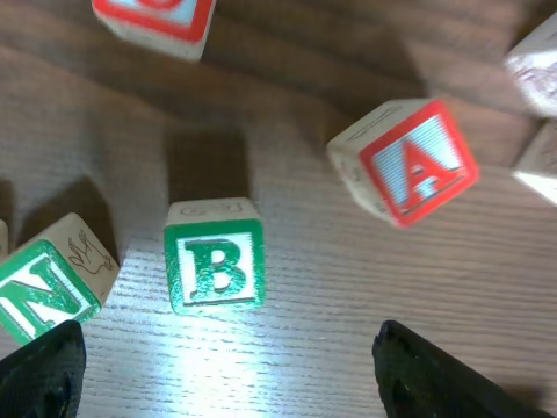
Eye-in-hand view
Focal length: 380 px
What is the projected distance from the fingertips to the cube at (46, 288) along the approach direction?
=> Approximately 2.1 cm.
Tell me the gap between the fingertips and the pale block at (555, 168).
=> Around 13.1 cm, I'd say.
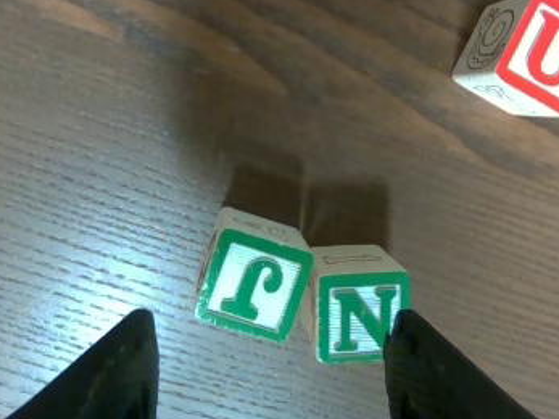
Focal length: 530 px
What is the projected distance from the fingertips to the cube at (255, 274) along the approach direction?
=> Approximately 5.5 cm.
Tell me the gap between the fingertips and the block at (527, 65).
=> Around 12.1 cm, I'd say.
